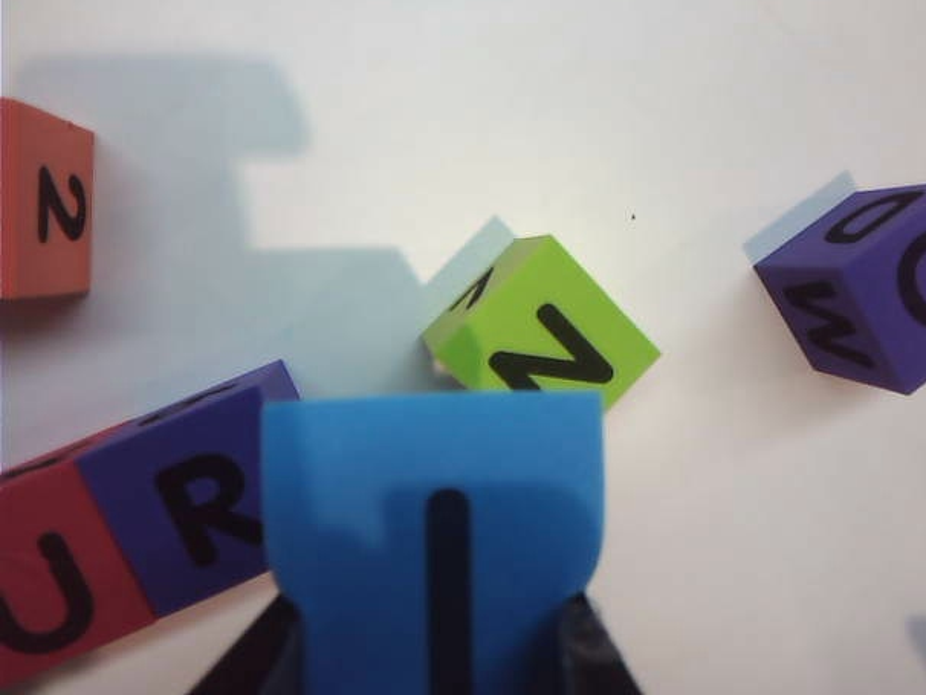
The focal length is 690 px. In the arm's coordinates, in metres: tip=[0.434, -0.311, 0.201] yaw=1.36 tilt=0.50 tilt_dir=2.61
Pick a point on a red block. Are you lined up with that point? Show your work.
Red block: pixel (72, 596)
Spot straight below the gripper: (432, 598)
Gap right in the picture ≈ -0.089 m
Gap up in the picture ≈ -0.038 m
Picture right, in the arm's axes = (cos(yaw), sin(yaw)) = (cos(1.36), sin(1.36)) = (0.209, 0.978)
Picture up, in the arm's axes = (-sin(yaw), cos(yaw)) = (-0.978, 0.209)
Move = gap right × picture right + gap up × picture up = -0.089 × (0.209, 0.978) + (-0.038) × (-0.978, 0.209) = (0.019, -0.095) m
New position = tip + move = (0.434, -0.311) + (0.019, -0.095) = (0.453, -0.406) m
Distance to move = √(0.019² + (-0.095)²) = 0.097 m
Lined up (within 0.02 m)? 0.097 ≥ 0.02, so no
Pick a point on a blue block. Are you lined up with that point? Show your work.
Blue block: pixel (433, 520)
Spot straight below the gripper: (432, 598)
Gap right in the picture ≈ 0.000 m
Gap up in the picture ≈ 0.011 m
Picture right, in the arm's axes = (cos(yaw), sin(yaw)) = (cos(1.36), sin(1.36)) = (0.209, 0.978)
Picture up, in the arm's axes = (-sin(yaw), cos(yaw)) = (-0.978, 0.209)
Move = gap right × picture right + gap up × picture up = 0.000 × (0.209, 0.978) + 0.011 × (-0.978, 0.209) = (-0.011, 0.002) m
New position = tip + move = (0.434, -0.311) + (-0.011, 0.002) = (0.423, -0.309) m
Distance to move = √((-0.011)² + 0.002²) = 0.011 m
Lined up (within 0.02 m)? 0.011 < 0.02, so yes
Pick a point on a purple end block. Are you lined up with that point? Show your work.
Purple end block: pixel (874, 286)
Spot straight below the gripper: (432, 598)
Gap right in the picture ≈ 0.145 m
Gap up in the picture ≈ 0.050 m
Picture right, in the arm's axes = (cos(yaw), sin(yaw)) = (cos(1.36), sin(1.36)) = (0.209, 0.978)
Picture up, in the arm's axes = (-sin(yaw), cos(yaw)) = (-0.978, 0.209)
Move = gap right × picture right + gap up × picture up = 0.145 × (0.209, 0.978) + 0.050 × (-0.978, 0.209) = (-0.019, 0.152) m
New position = tip + move = (0.434, -0.311) + (-0.019, 0.152) = (0.415, -0.159) m
Distance to move = √((-0.019)² + 0.152²) = 0.153 m
Lined up (within 0.02 m)? 0.153 ≥ 0.02, so no
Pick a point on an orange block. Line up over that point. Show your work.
Orange block: pixel (46, 151)
Spot straight below the gripper: (432, 598)
Gap right in the picture ≈ -0.099 m
Gap up in the picture ≈ 0.081 m
Picture right, in the arm's axes = (cos(yaw), sin(yaw)) = (cos(1.36), sin(1.36)) = (0.209, 0.978)
Picture up, in the arm's axes = (-sin(yaw), cos(yaw)) = (-0.978, 0.209)
Move = gap right × picture right + gap up × picture up = -0.099 × (0.209, 0.978) + 0.081 × (-0.978, 0.209) = (-0.100, -0.080) m
New position = tip + move = (0.434, -0.311) + (-0.100, -0.080) = (0.334, -0.391) m
Distance to move = √((-0.100)² + (-0.080)²) = 0.128 m
Already lined up (within 0.02 m)? 0.128 ≥ 0.02, so no
